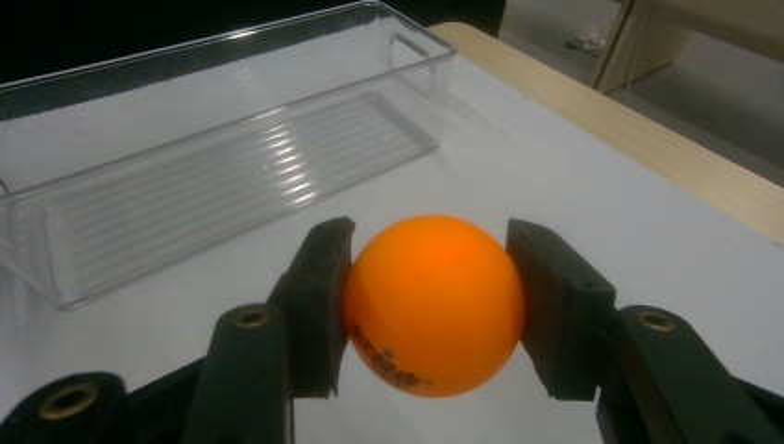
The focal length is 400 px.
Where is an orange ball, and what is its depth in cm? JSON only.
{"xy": [435, 300], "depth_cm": 7.5}
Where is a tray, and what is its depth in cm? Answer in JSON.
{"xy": [220, 43], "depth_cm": 25.6}
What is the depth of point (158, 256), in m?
0.227
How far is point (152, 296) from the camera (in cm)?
21.1
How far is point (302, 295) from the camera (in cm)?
7.0
